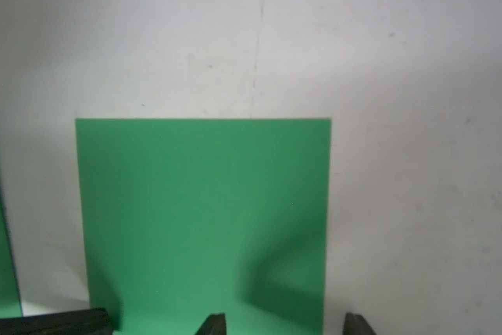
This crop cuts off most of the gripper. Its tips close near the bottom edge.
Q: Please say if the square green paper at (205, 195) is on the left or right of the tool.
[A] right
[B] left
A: B
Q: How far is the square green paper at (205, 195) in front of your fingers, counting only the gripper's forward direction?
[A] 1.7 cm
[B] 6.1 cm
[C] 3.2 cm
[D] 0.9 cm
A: C
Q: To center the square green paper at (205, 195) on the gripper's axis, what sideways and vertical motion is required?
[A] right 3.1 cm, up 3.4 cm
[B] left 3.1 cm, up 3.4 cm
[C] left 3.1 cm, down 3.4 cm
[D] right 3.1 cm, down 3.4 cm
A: B
